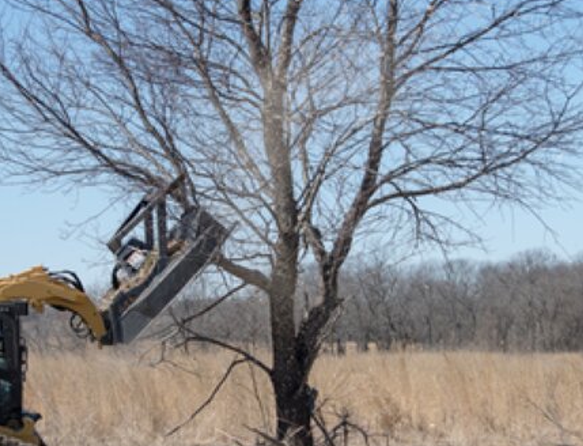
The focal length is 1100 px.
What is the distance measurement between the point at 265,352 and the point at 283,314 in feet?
11.5

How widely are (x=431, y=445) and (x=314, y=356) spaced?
3.01 meters

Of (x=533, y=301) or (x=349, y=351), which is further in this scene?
(x=533, y=301)

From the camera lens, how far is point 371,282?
34.9 feet

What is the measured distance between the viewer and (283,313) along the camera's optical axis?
910cm

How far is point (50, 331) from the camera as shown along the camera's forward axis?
18.4 meters

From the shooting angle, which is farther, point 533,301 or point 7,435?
point 533,301

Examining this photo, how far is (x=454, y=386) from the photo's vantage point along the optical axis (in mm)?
13466

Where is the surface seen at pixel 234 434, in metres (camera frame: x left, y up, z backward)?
(0.63, -2.34, -12.10)

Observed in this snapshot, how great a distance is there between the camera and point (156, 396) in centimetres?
1392

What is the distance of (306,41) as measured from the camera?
29.0 feet

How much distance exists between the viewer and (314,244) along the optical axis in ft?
29.6

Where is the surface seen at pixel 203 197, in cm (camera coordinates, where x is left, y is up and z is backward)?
(70, 20, -865)

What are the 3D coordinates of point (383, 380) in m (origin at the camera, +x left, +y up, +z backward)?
(-1.19, -2.02, -14.10)

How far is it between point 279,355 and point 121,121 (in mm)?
2345

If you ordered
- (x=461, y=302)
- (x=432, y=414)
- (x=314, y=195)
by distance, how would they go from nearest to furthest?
(x=314, y=195), (x=432, y=414), (x=461, y=302)

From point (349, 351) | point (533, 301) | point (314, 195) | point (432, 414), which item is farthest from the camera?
point (533, 301)

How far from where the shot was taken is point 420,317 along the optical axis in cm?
2165

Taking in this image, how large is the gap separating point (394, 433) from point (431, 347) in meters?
3.94

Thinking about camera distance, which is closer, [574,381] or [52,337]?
[574,381]

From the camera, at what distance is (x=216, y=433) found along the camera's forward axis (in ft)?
39.5

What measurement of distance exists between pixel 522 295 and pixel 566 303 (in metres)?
1.14

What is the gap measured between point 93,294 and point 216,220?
1868mm
